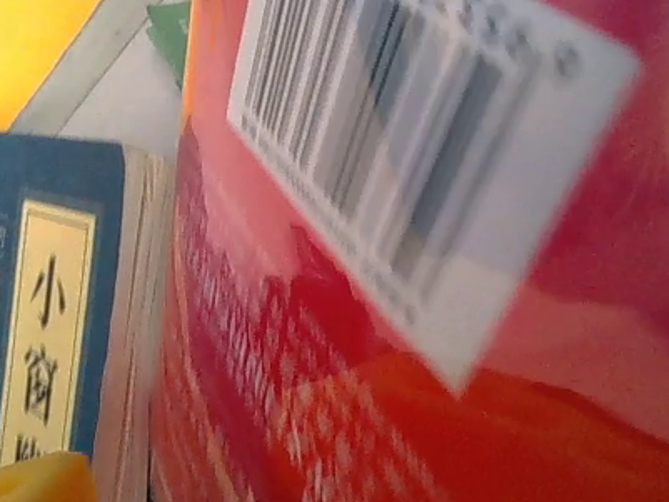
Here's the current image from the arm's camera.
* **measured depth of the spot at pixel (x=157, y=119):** 18.0 centimeters
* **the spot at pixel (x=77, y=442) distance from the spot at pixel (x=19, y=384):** 2.3 centimeters
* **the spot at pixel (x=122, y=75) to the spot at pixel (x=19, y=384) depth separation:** 3.2 centimeters
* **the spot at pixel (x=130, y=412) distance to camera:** 14.8 centimeters
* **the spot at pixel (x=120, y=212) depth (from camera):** 15.1 centimeters
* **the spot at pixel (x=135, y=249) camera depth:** 15.2 centimeters
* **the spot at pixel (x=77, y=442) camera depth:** 14.6 centimeters
